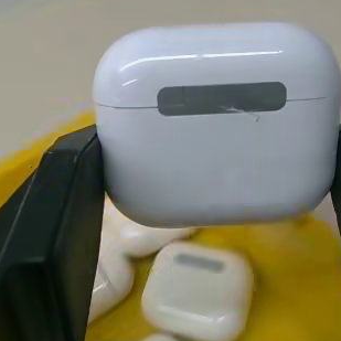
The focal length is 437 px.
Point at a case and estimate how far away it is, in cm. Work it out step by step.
Position in the image: (218, 121)
Edge pixels: (97, 131), (338, 117)
Apparent span = √((338 − 97)² + (131 − 117)²) = 241 px
Physical span ≈ 4.8 cm
Distance from the camera = focal length × physical span / apparent span = 437 × 4.8 / 241 = 8.7 cm
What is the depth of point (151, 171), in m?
0.086
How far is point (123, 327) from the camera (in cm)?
20.8
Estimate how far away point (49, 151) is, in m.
0.080
